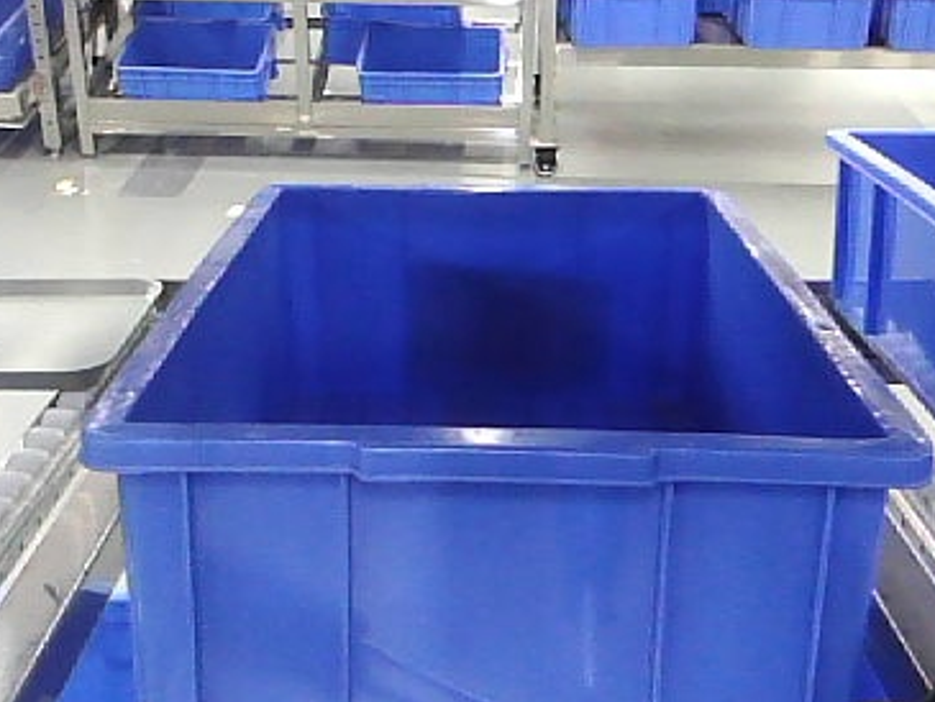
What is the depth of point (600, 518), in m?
0.538
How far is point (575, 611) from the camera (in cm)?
55.3
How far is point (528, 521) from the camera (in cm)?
54.1
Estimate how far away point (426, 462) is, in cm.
50.9
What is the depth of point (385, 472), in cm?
51.0
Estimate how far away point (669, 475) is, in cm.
51.3
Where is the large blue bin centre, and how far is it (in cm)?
(408, 467), 50.9 cm
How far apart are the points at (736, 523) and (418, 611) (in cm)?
14.3
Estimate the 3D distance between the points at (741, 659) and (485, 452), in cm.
15.7
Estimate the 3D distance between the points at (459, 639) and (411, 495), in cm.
7.2
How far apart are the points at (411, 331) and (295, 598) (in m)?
0.449
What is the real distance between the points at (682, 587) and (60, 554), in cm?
37.4
